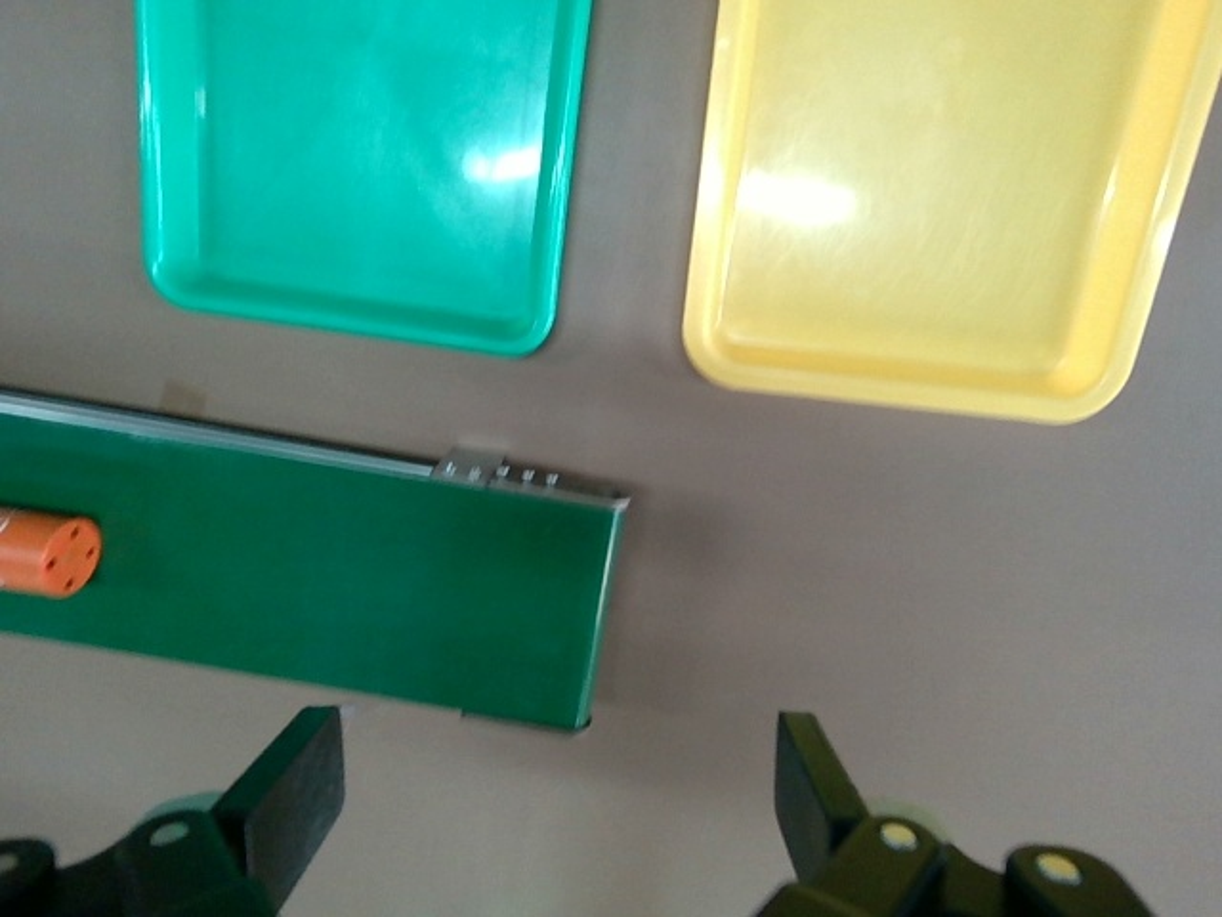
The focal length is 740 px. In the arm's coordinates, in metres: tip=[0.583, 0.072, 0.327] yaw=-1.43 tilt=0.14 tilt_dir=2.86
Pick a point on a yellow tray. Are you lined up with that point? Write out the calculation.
Yellow tray: pixel (944, 182)
Where the gripper would land: (623, 431)
Error right in the image ≈ 0.191 m
Error up in the image ≈ 0.151 m
Image right, in the arm's axes = (cos(yaw), sin(yaw)) = (cos(-1.43), sin(-1.43)) = (0.140, -0.990)
Image up, in the arm's axes = (-sin(yaw), cos(yaw)) = (0.990, 0.140)
Move = error right · image right + error up · image up = 0.191 · (0.140, -0.990) + 0.151 · (0.990, 0.140) = (0.176, -0.168) m
New position = tip + move = (0.583, 0.072) + (0.176, -0.168) = (0.759, -0.096) m
Length of the move = √(0.176² + (-0.168)²) = 0.243 m
Lined up (within 0.02 m)? 0.243 ≥ 0.02, so no
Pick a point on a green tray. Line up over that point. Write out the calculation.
Green tray: pixel (358, 161)
Where the gripper would land: (623, 431)
Error right in the image ≈ -0.160 m
Error up in the image ≈ 0.169 m
Image right, in the arm's axes = (cos(yaw), sin(yaw)) = (cos(-1.43), sin(-1.43)) = (0.140, -0.990)
Image up, in the arm's axes = (-sin(yaw), cos(yaw)) = (0.990, 0.140)
Move = error right · image right + error up · image up = -0.160 · (0.140, -0.990) + 0.169 · (0.990, 0.140) = (0.145, 0.182) m
New position = tip + move = (0.583, 0.072) + (0.145, 0.182) = (0.728, 0.254) m
Length of the move = √(0.145² + 0.182²) = 0.233 m
Lined up before the move (within 0.02 m)? 0.233 ≥ 0.02, so no
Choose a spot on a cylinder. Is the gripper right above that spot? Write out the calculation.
Cylinder: pixel (48, 553)
Where the gripper would land: (623, 431)
Error right in the image ≈ -0.322 m
Error up in the image ≈ -0.048 m
Image right, in the arm's axes = (cos(yaw), sin(yaw)) = (cos(-1.43), sin(-1.43)) = (0.140, -0.990)
Image up, in the arm's axes = (-sin(yaw), cos(yaw)) = (0.990, 0.140)
Move = error right · image right + error up · image up = -0.322 · (0.140, -0.990) + (-0.048) · (0.990, 0.140) = (-0.093, 0.312) m
New position = tip + move = (0.583, 0.072) + (-0.093, 0.312) = (0.490, 0.384) m
Length of the move = √((-0.093)² + 0.312²) = 0.326 m
Lined up (within 0.02 m)? 0.326 ≥ 0.02, so no
